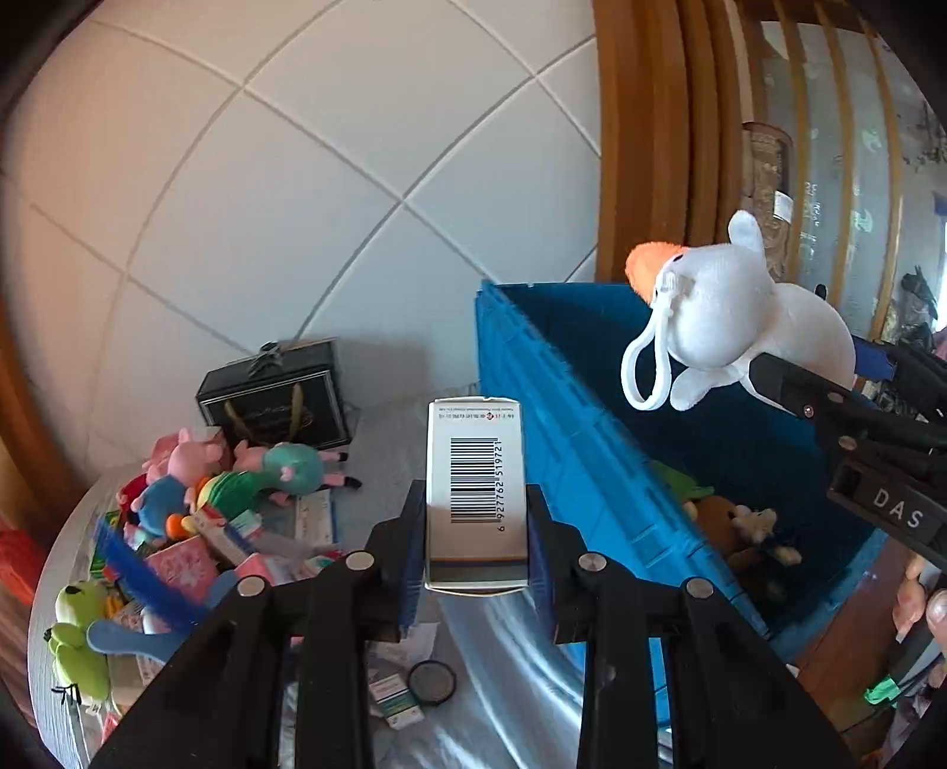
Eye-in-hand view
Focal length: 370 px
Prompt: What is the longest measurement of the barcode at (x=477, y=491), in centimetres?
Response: Approx. 2.5 centimetres.

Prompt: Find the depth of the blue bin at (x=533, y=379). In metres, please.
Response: Approx. 0.326 metres.

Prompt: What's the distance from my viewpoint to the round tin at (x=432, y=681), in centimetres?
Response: Approx. 30.8 centimetres.

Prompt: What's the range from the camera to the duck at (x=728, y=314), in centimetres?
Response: Approx. 8.9 centimetres.

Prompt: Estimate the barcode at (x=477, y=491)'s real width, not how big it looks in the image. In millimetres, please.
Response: Approx. 14 millimetres.

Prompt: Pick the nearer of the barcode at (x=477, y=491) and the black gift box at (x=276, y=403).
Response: The barcode.

